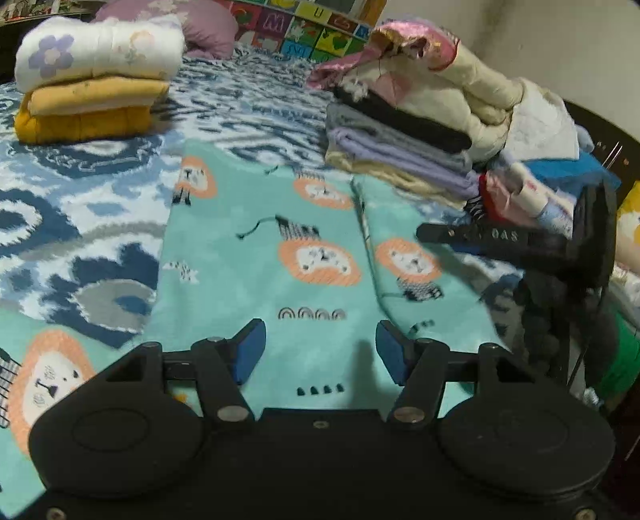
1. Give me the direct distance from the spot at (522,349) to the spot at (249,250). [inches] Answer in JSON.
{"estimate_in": 11}
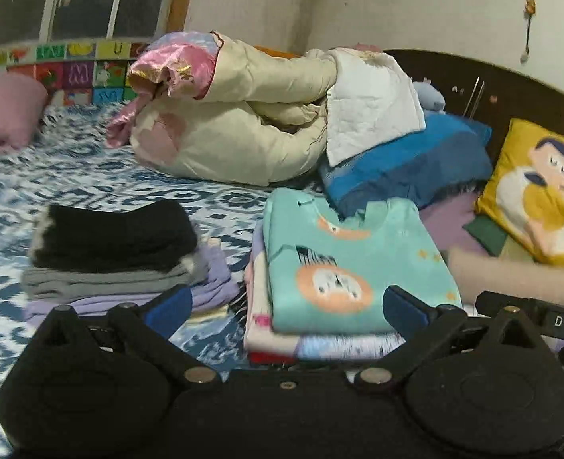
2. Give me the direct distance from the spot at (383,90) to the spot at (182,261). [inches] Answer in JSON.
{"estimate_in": 28}
